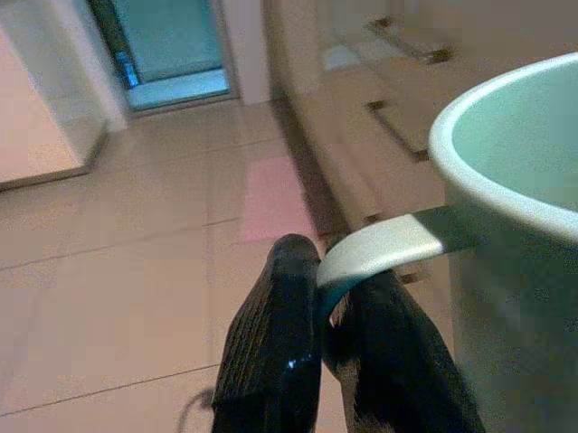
**Question:** In this image, which is closer: pixel (435, 213) or pixel (555, 242)?
a. pixel (555, 242)
b. pixel (435, 213)
**Answer:** a

**Question:** In this image, which is closer: pixel (248, 343) or pixel (77, 404)?
a. pixel (77, 404)
b. pixel (248, 343)
**Answer:** b

**Question:** Distance of pixel (417, 316) from the lens?
a. 0.045 metres
b. 0.065 metres
**Answer:** b

**Question:** I'm wondering how far pixel (248, 343) is from pixel (421, 236).
a. 0.040 metres
b. 0.014 metres
c. 0.009 metres
d. 0.024 metres
**Answer:** a

**Question:** Is distance camera to pixel (421, 236) smaller than 0.1 metres?
a. Yes
b. No
**Answer:** a

